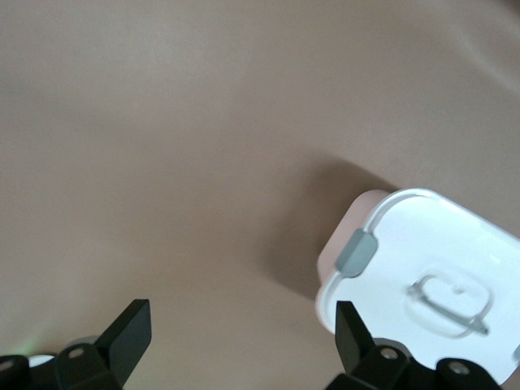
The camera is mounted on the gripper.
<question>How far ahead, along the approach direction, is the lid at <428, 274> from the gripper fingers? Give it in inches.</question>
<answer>10.2in</answer>
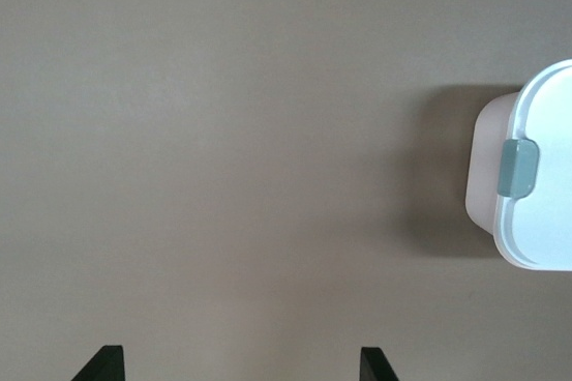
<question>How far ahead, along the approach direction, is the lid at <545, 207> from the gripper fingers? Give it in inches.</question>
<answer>11.7in</answer>
